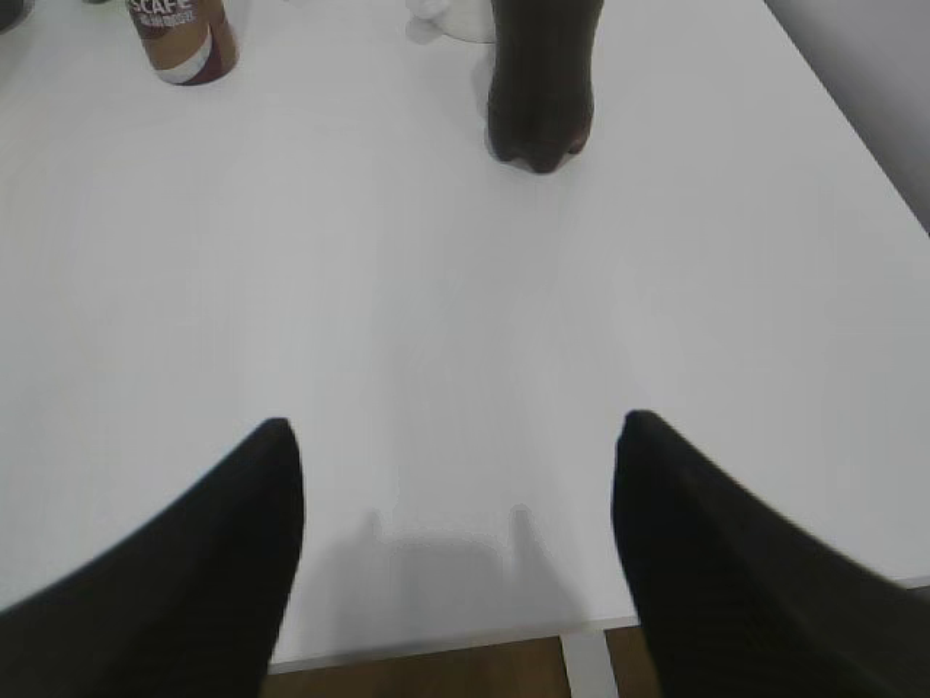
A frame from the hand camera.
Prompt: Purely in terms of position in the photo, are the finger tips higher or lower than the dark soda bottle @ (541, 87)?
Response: Lower.

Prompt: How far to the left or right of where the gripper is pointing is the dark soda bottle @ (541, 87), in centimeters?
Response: 4.6 centimeters right.

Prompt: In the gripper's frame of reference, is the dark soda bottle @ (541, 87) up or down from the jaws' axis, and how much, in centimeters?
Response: 3.2 centimeters up.

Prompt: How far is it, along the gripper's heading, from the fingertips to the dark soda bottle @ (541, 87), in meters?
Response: Approximately 0.276 meters.

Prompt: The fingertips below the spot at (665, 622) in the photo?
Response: No.

